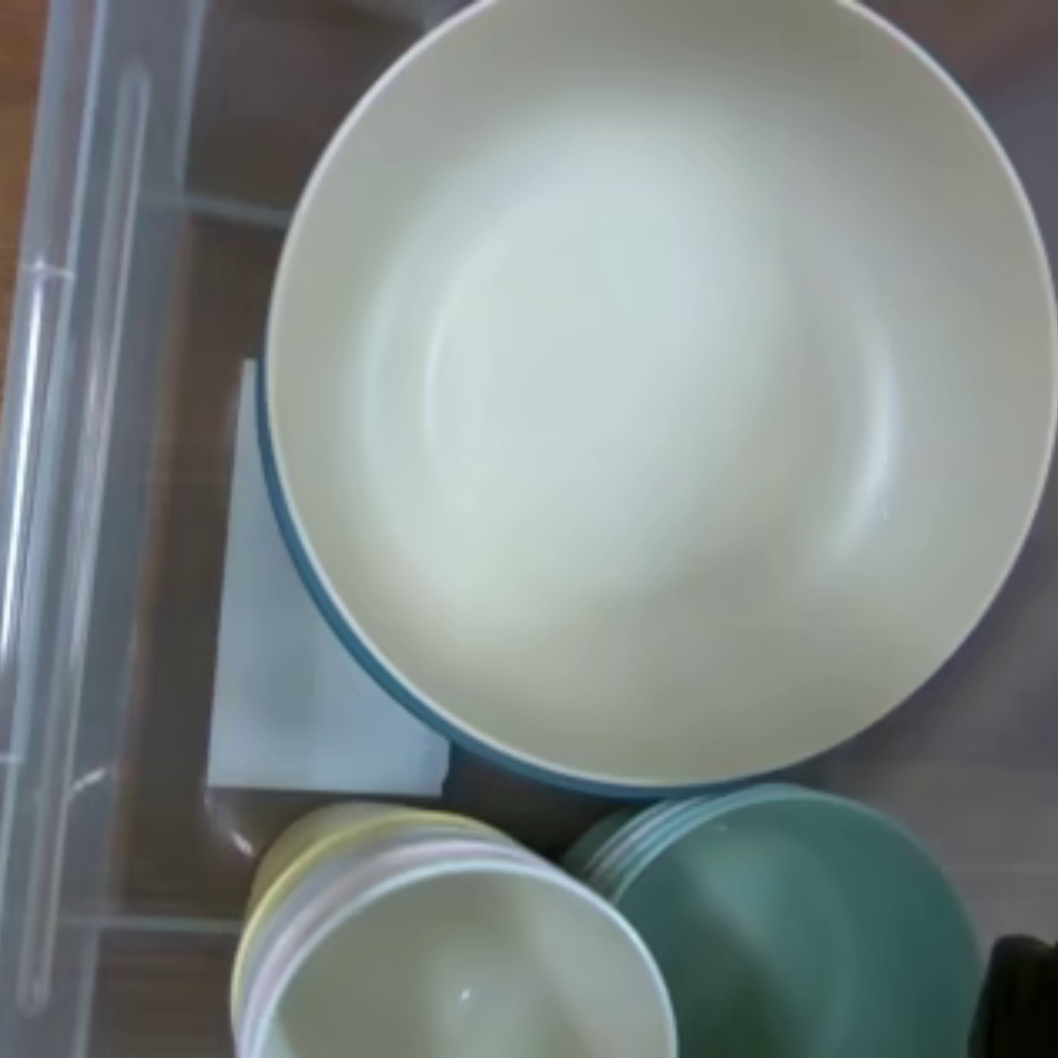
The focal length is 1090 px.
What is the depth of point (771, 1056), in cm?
31.6
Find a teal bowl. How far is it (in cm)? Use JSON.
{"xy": [788, 902], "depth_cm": 31.5}
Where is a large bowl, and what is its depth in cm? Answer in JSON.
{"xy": [664, 356], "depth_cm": 31.3}
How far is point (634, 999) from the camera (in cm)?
19.8
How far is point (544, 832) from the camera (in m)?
0.335
